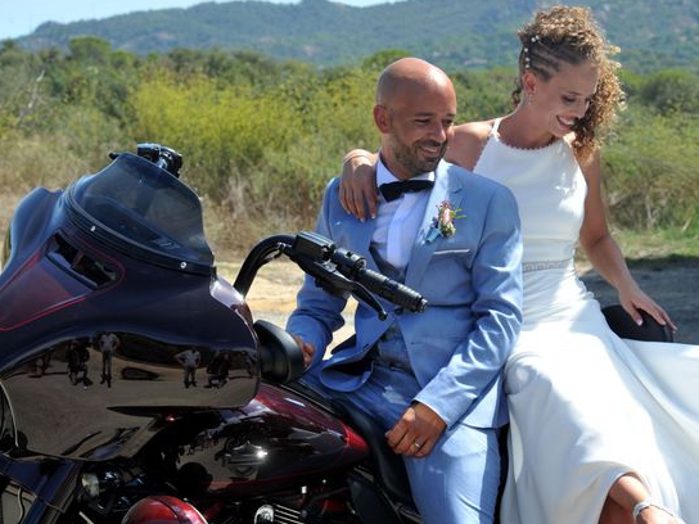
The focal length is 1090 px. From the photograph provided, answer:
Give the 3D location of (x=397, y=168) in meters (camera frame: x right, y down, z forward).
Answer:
(0.13, -0.25, 2.94)

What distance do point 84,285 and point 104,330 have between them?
99mm

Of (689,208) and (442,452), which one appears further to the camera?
(689,208)

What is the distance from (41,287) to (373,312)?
99 centimetres

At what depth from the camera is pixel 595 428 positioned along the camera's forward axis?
2507 millimetres

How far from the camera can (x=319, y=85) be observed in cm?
1777

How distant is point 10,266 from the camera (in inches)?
85.3

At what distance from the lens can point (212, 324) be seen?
2107 mm

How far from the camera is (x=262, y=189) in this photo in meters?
12.7

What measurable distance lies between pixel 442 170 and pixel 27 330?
50.6 inches

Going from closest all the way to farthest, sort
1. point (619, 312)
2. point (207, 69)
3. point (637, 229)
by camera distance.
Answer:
point (619, 312)
point (637, 229)
point (207, 69)

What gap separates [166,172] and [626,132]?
43.2ft

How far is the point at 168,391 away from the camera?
2.10 m

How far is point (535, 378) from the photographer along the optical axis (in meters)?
2.65

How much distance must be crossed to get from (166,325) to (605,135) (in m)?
2.05

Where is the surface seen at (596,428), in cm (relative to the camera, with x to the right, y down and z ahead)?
(57, 38, 251)

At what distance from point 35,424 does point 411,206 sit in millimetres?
1214

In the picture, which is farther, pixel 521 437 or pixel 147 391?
pixel 521 437

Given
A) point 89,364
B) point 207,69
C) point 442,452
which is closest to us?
point 89,364

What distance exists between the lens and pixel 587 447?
8.12 ft

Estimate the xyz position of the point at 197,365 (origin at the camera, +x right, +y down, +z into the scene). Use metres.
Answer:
(-0.29, 0.20, 2.10)

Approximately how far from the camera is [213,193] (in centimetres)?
1314
